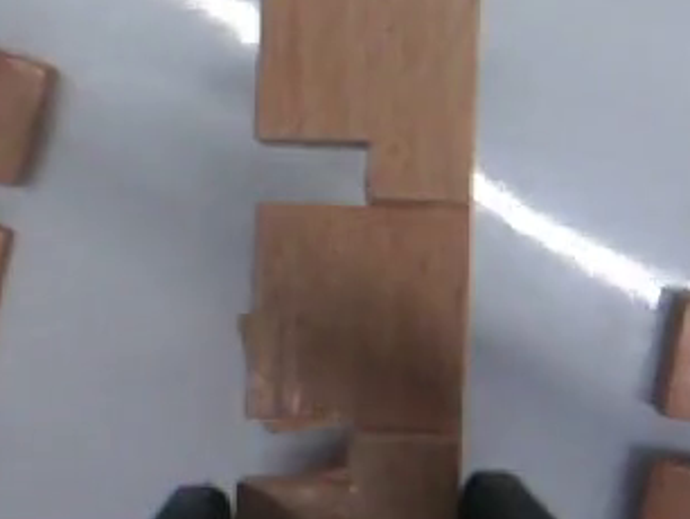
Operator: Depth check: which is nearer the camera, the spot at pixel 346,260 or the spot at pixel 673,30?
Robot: The closer one is the spot at pixel 346,260.
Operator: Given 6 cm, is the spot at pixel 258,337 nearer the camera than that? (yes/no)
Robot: No.
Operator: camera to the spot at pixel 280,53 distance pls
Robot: Its depth is about 11.9 cm.
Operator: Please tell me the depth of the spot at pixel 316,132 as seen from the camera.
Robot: Around 11.8 cm.
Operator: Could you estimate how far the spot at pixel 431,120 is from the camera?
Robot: The spot at pixel 431,120 sits about 11.6 cm away.
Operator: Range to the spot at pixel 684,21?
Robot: Looks like 16.5 cm.
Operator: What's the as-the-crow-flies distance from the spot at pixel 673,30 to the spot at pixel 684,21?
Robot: Roughly 0.2 cm in a straight line.
